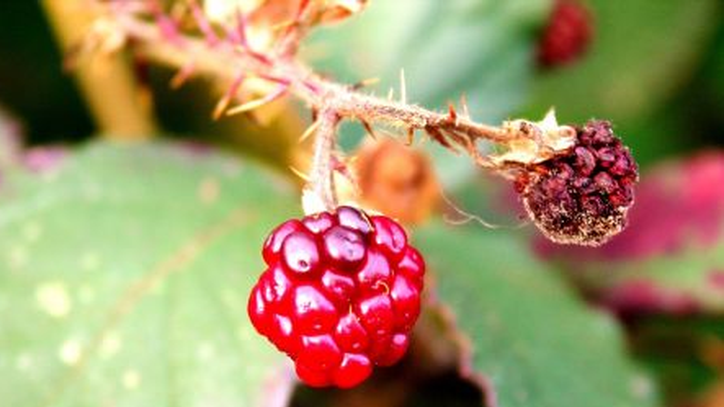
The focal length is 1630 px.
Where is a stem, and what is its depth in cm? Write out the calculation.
Position in the image: (301, 85)
Endpoints: (121, 30), (513, 138)
Apparent span = √((513 − 121)² + (138 − 30)²) = 407 px
Physical span ≈ 3.3 cm
Depth = focal length × physical span ÷ apparent span = 1630 × 3.3 ÷ 407 = 13.2 cm
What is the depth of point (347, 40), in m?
0.193
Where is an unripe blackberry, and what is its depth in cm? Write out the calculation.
Position in the image: (339, 295)
Endpoints: (312, 384), (362, 213)
Apparent span = √((362 − 312)² + (384 − 213)²) = 178 px
Physical span ≈ 1.3 cm
Depth = focal length × physical span ÷ apparent span = 1630 × 1.3 ÷ 178 = 11.9 cm
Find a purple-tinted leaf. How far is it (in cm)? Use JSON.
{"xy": [553, 375], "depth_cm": 16.2}
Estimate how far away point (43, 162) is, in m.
0.177
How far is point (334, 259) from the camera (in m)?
0.119
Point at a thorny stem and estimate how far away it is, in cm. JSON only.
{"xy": [322, 165], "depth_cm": 12.3}
